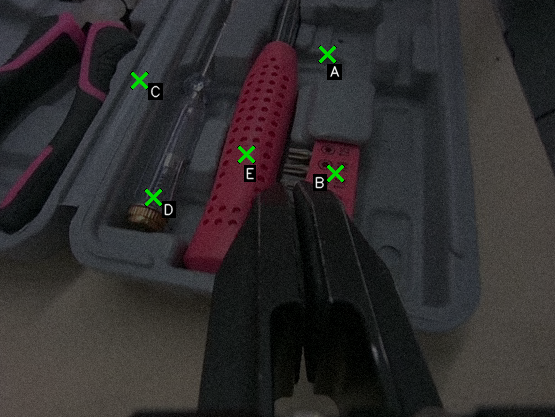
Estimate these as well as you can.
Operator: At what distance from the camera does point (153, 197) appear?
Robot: 0.122 meters
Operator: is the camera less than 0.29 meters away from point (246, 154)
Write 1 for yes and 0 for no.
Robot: 1
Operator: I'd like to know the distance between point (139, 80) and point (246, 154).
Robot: 0.062 meters
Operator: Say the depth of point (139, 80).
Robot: 0.144 meters
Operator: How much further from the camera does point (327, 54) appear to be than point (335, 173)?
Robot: 0.042 meters
